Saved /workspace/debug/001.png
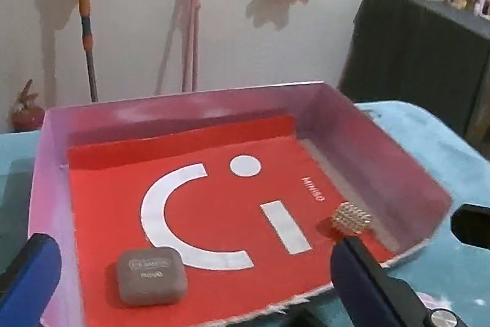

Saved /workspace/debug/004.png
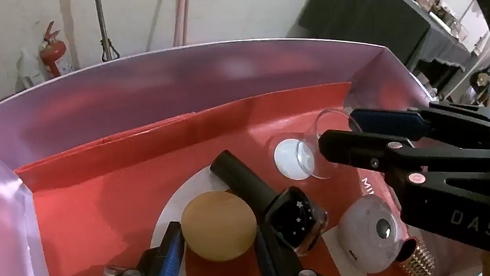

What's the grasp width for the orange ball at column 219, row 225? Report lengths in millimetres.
The width across the orange ball at column 219, row 225 works out to 37 millimeters.
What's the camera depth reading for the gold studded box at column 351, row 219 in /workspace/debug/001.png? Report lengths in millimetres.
The gold studded box at column 351, row 219 in /workspace/debug/001.png has a depth from the camera of 300 millimeters.
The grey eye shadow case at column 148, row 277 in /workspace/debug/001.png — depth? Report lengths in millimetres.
The z-distance from the camera to the grey eye shadow case at column 148, row 277 in /workspace/debug/001.png is 251 millimeters.
